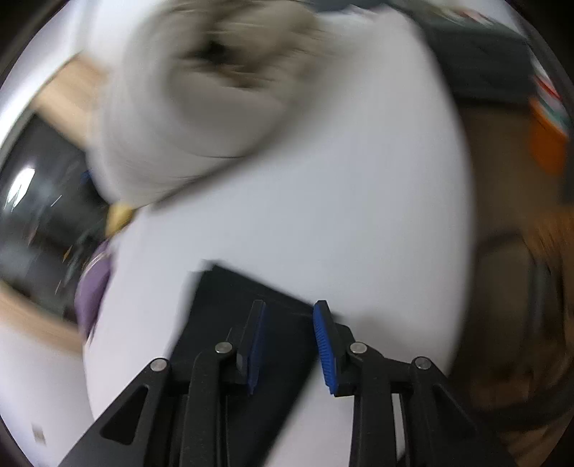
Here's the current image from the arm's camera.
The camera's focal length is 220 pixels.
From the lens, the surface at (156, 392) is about 54 millimetres away.
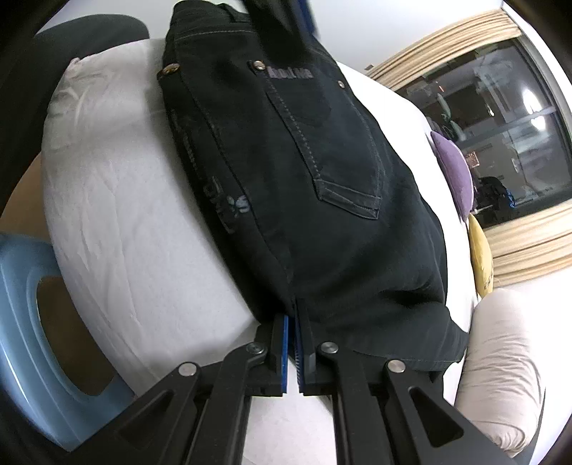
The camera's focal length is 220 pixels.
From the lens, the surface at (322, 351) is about 81 millimetres away.
